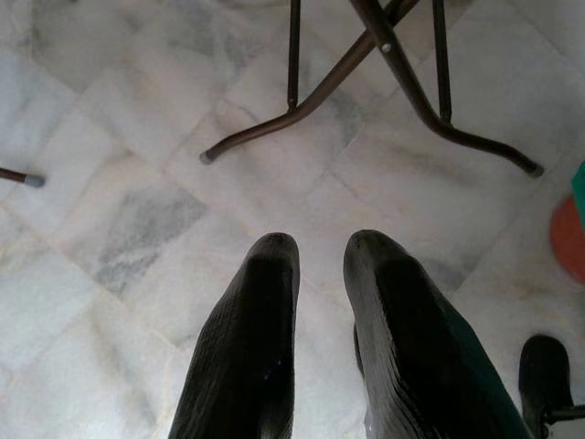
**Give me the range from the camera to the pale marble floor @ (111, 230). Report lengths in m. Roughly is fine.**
0.72

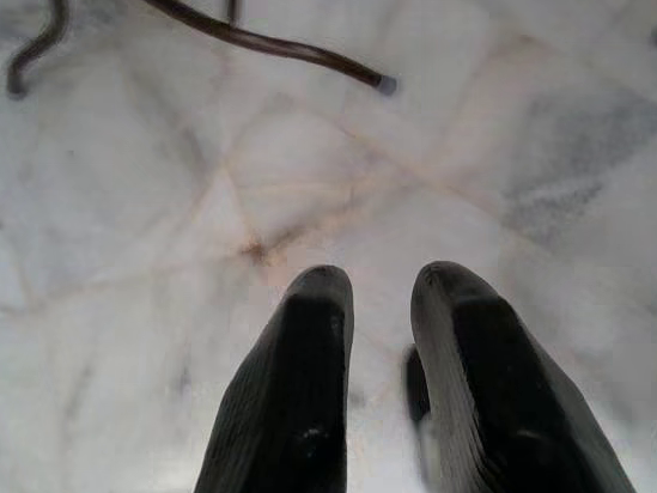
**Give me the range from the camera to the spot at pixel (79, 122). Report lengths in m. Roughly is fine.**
0.83

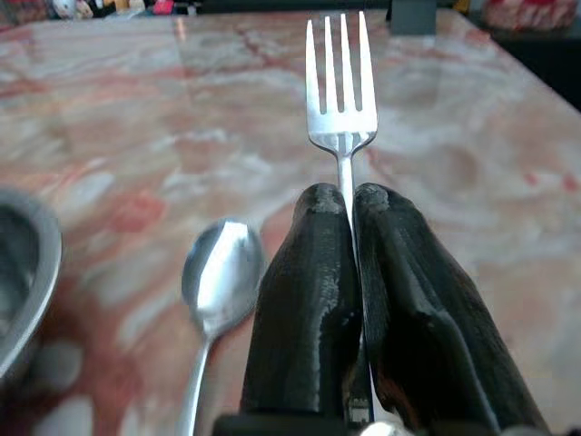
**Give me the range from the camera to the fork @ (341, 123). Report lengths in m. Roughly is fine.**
0.12

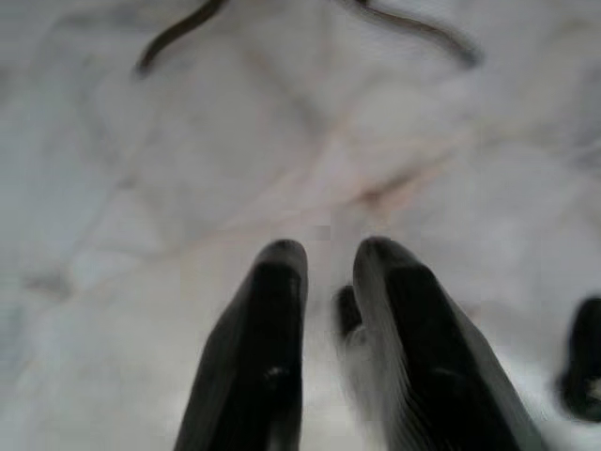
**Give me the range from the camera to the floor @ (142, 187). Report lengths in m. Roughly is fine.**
0.73

